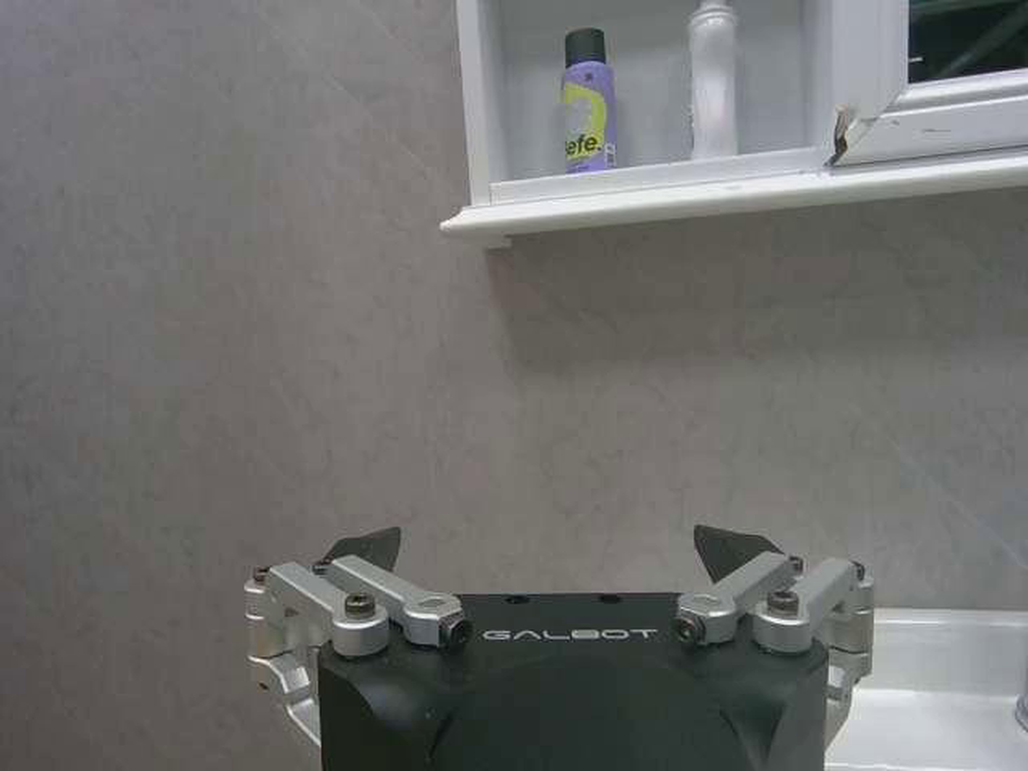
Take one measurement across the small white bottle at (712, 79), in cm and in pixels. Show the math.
True span ~ 3.2 cm
Edge pixels: (693, 79), (735, 79)
Apparent span = 735 - 693 = 42 px
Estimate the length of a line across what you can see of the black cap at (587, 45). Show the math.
True span ~ 3.2 cm
Edge pixels: (565, 49), (605, 43)
Apparent span = sqrt((605 - 565)**2 + (49 - 43)**2) = 40 px
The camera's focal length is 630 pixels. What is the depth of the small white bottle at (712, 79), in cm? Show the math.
Depth = focal length * true span / apparent span = 630 * 3.2 / 42 = 48.0 cm
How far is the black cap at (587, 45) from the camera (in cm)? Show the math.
Depth = focal length * true span / apparent span = 630 * 3.2 / 40 = 50.4 cm
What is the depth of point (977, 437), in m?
0.544
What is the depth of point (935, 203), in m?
0.528
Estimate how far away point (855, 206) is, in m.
0.541
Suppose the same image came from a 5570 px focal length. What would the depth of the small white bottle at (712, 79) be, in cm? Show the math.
Depth = focal length * true span / apparent span = 5570 * 3.2 / 42 = 424.4 cm
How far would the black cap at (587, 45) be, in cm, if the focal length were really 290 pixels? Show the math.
Depth = focal length * true span / apparent span = 290 * 3.2 / 40 = 23.2 cm
